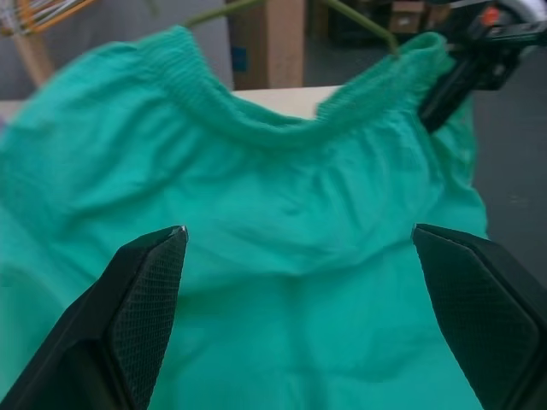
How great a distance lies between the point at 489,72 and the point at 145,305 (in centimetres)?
26.5

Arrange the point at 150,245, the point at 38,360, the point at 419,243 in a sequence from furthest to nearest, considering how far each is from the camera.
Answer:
the point at 419,243, the point at 150,245, the point at 38,360

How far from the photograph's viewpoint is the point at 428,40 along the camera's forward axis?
231mm

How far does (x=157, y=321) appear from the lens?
7.8cm

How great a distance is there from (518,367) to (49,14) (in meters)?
0.610

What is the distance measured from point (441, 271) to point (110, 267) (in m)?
0.083

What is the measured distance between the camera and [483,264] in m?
0.072

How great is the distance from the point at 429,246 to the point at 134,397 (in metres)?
0.085

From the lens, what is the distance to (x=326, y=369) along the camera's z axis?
0.197m

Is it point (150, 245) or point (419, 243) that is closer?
point (150, 245)

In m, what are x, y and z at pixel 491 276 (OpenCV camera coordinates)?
(0.045, 0.015, 0.069)

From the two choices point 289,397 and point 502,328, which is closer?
point 502,328

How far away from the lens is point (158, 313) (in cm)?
7.9

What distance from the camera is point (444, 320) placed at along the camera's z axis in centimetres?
9.2

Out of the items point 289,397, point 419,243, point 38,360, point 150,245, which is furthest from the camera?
point 289,397

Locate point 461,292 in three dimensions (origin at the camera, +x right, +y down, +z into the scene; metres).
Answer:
(0.044, 0.021, 0.079)

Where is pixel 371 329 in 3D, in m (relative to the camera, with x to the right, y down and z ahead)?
(0.062, 0.079, 0.213)

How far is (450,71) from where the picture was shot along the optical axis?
0.232m

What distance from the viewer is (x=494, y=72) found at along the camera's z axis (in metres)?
0.232

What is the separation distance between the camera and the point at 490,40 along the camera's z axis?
0.220 meters

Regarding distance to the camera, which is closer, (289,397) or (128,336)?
(128,336)

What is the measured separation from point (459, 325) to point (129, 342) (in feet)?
0.250
